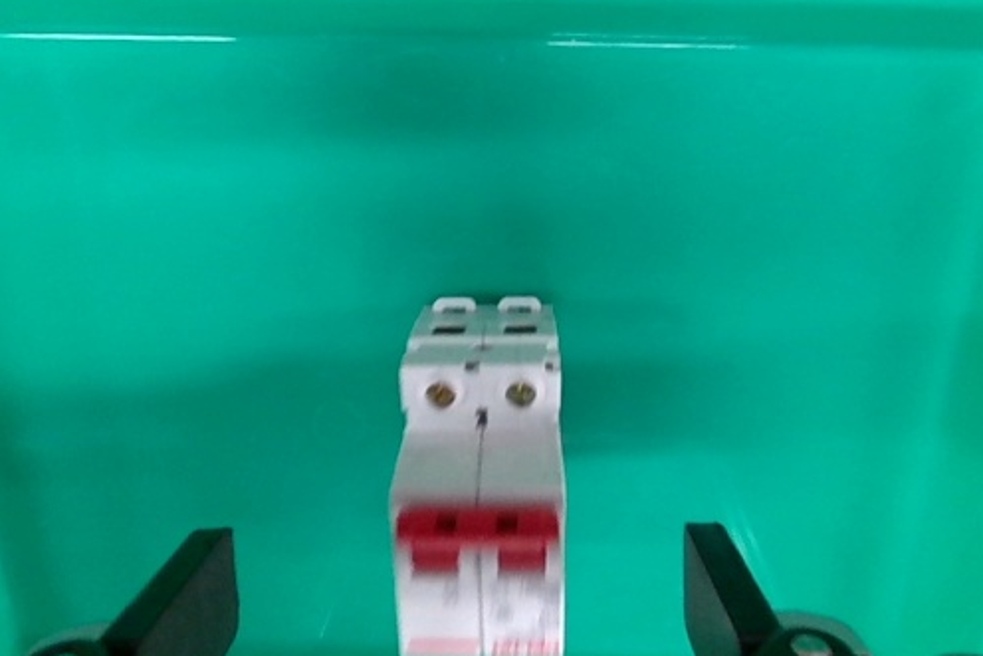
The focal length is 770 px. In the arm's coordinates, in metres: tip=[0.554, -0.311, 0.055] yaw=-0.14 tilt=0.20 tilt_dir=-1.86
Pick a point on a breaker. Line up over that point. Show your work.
Breaker: pixel (480, 486)
Where the gripper would land: (459, 539)
Gap right in the picture: about 0.005 m
Gap up in the picture: about 0.016 m
Picture right, in the arm's axes = (cos(yaw), sin(yaw)) = (cos(-0.14), sin(-0.14)) = (0.990, -0.140)
Picture up, in the arm's axes = (-sin(yaw), cos(yaw)) = (0.140, 0.990)
Move = gap right * picture right + gap up * picture up = 0.005 * (0.990, -0.140) + 0.016 * (0.140, 0.990) = (0.007, 0.015) m
Goal = tip + move = (0.554, -0.311) + (0.007, 0.015) = (0.561, -0.296) m
Distance to move = sqrt(0.007^2 + 0.015^2) = 0.017 m
Lined up to begin with (within 0.02 m)? 0.017 < 0.02, so yes
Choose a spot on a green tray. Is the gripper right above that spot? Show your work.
Green tray: pixel (982, 179)
Where the gripper would land: (459, 539)
Gap right in the picture: about 0.131 m
Gap up in the picture: about 0.066 m
Picture right, in the arm's axes = (cos(yaw), sin(yaw)) = (cos(-0.14), sin(-0.14)) = (0.990, -0.140)
Picture up, in the arm's axes = (-sin(yaw), cos(yaw)) = (0.140, 0.990)
Move = gap right * picture right + gap up * picture up = 0.131 * (0.990, -0.140) + 0.066 * (0.140, 0.990) = (0.139, 0.047) m
Goal = tip + move = (0.554, -0.311) + (0.139, 0.047) = (0.693, -0.264) m
Distance to move = sqrt(0.139^2 + 0.047^2) = 0.147 m
Lined up (within 0.02 m)? 0.147 >= 0.02, so no
